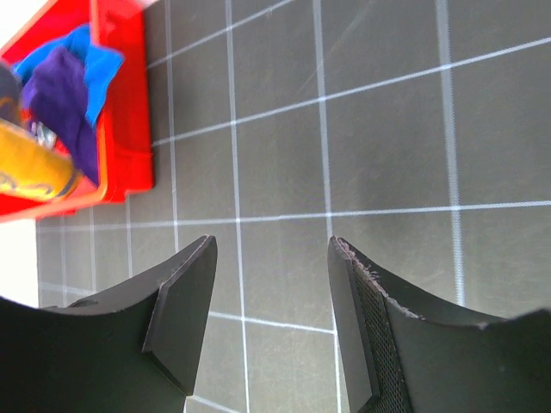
the spot at pixel [5, 317] vs the spot at pixel [325, 237] closest ... The spot at pixel [5, 317].
the spot at pixel [108, 32] vs the spot at pixel [472, 202] closest ... The spot at pixel [472, 202].
the spot at pixel [168, 101] vs the spot at pixel [238, 32] closest ... The spot at pixel [238, 32].
the spot at pixel [210, 328] depth from viewpoint ... 0.395 m.
